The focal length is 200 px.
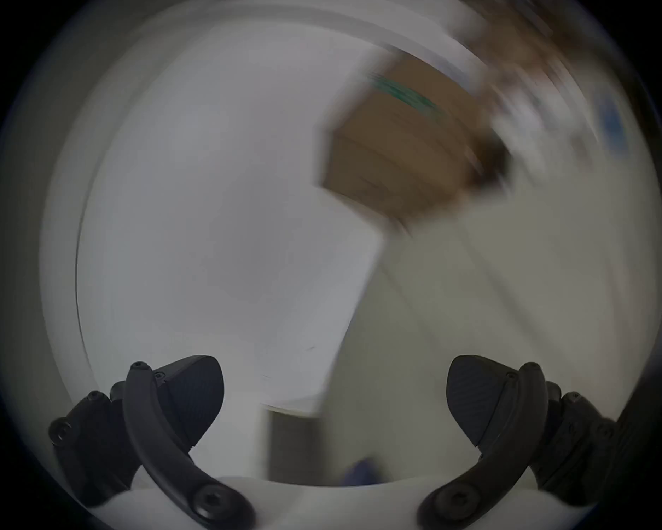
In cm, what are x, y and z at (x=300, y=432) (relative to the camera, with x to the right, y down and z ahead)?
(-20.3, 107.6, 99.4)

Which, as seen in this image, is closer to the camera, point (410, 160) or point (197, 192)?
point (410, 160)

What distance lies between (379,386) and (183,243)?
129.4 centimetres

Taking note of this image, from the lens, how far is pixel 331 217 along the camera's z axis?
111.5 cm

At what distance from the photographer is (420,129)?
1.581 feet

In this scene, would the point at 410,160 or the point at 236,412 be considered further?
the point at 236,412

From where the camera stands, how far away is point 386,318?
0.790 metres

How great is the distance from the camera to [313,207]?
3.596 ft

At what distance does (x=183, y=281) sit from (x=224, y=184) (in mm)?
645

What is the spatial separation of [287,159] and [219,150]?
0.445 metres

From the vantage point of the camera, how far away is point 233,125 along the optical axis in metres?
0.972

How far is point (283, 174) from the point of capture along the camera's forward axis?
1.055 meters

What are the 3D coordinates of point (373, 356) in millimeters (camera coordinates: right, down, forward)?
(188, 407, 825)

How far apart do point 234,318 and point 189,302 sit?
325mm

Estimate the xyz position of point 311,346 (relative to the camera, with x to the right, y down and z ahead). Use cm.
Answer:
(-12.0, 50.1, 117.5)

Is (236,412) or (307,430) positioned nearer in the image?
(307,430)

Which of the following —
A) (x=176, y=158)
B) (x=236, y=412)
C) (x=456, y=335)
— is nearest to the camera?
(x=456, y=335)

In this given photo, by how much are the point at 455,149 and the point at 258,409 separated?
6.071 feet

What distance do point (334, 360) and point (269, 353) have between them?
0.417 m

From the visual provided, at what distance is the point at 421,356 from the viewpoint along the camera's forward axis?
1.603ft

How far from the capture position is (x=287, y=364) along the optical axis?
3.832 feet

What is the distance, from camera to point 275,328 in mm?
1137

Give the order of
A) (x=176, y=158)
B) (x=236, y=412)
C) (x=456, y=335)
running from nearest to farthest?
1. (x=456, y=335)
2. (x=176, y=158)
3. (x=236, y=412)
